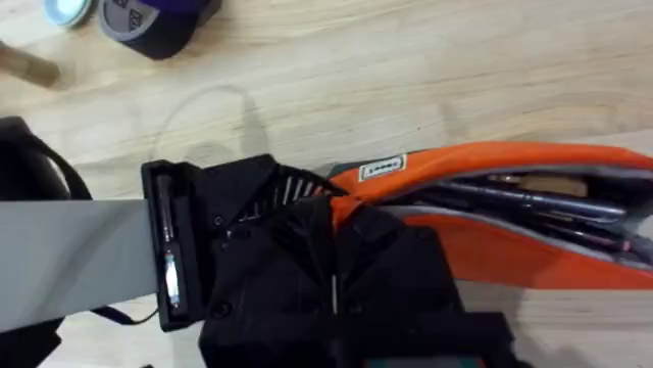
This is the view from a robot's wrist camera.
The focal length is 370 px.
I want the one farther from the camera, the spot at pixel (472, 140) or the spot at pixel (79, 150).
spot at pixel (79, 150)
How far away does the spot at pixel (387, 131) sit from the point where this was shot? (Unit: mm) Number only.
326
is the spot at pixel (4, 261) behind the spot at pixel (311, 100) depth-wise
No.
How far off is the spot at pixel (575, 276) from whoever took this picture? (Unit: mm) Number only.
242
Roughly how far is the spot at pixel (311, 100) from the spot at pixel (472, 140) in the actual scene? (Unit: mm) Number only.
150
How far away from the viewer does the spot at pixel (529, 140) sit? (Unit: mm) Number only.
286
